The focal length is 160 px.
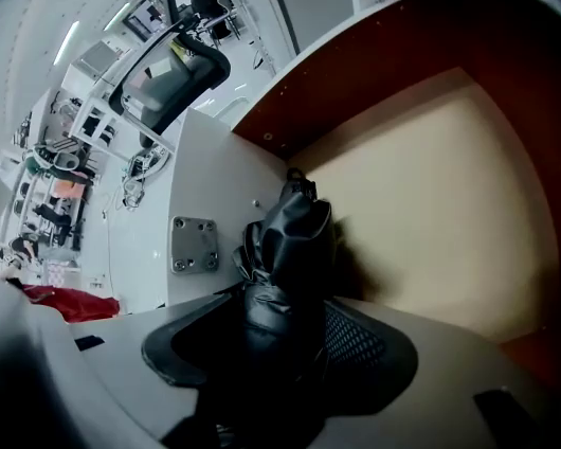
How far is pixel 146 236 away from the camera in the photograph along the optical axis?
1060 mm

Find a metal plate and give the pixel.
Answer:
[194, 245]

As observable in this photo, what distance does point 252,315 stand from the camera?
82 millimetres

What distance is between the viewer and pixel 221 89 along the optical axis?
1.071m

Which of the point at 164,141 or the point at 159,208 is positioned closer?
the point at 164,141

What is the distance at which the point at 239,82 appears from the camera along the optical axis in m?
1.020

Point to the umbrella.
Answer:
[293, 236]

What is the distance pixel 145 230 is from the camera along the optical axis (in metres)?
1.079

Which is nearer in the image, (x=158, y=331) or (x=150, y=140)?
(x=158, y=331)

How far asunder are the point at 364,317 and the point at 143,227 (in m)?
1.570

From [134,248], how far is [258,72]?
178.9cm

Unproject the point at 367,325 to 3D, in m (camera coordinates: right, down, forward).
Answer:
(0.037, 0.043, 0.057)

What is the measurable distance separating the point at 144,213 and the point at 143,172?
36.5cm

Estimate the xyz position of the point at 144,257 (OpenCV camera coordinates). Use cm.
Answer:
(-106.7, 26.9, 102.3)

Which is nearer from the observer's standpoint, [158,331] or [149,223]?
[158,331]

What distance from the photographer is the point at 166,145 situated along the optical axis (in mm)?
562

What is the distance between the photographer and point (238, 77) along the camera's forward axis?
1037mm

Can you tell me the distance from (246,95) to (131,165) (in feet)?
3.905

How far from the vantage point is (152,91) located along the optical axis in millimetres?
410
